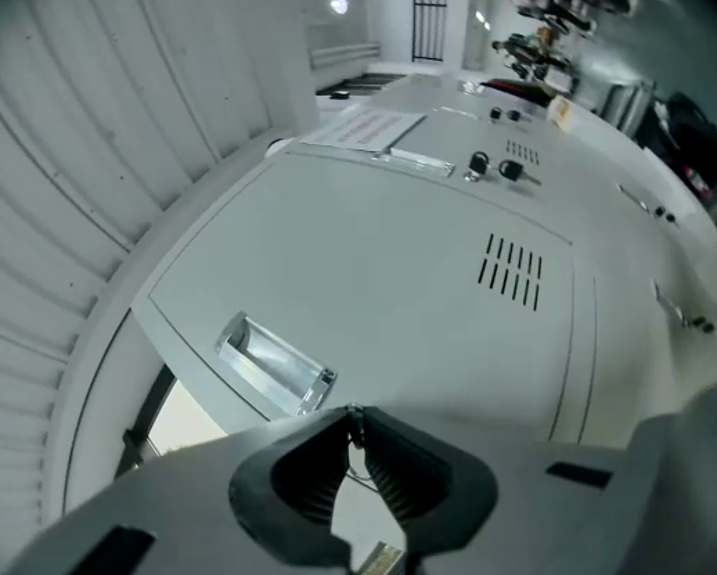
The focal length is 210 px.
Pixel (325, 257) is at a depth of 0.195 m.
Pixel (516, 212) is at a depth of 0.210 m.
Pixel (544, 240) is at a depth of 0.190 m.
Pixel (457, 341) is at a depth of 0.148 m.
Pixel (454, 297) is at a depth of 0.166 m.
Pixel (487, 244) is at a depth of 0.190 m.
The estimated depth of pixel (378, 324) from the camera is 0.160 m.
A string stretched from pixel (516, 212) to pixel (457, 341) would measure 0.184 m.
